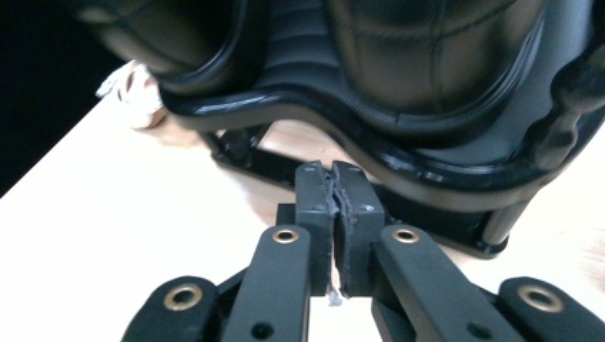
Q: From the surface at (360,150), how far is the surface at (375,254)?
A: Around 9.2 cm
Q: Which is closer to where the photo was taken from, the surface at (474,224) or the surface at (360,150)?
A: The surface at (360,150)
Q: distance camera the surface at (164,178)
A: Around 33.8 cm
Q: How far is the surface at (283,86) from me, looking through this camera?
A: Around 19.2 cm
